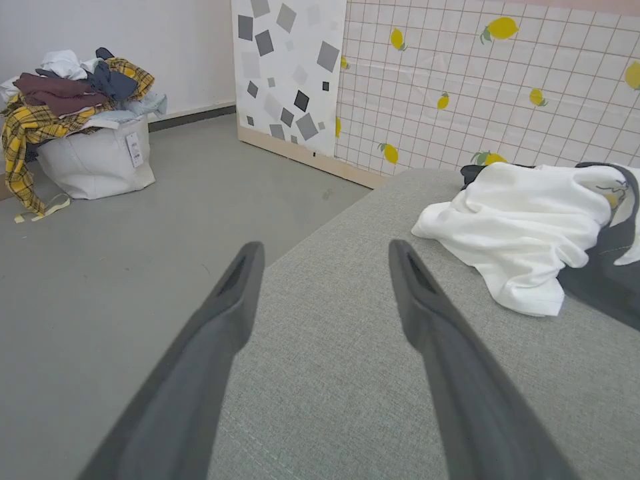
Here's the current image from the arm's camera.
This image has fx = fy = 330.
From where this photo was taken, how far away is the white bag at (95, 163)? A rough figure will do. 41 inches
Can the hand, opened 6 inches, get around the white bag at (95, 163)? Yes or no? No
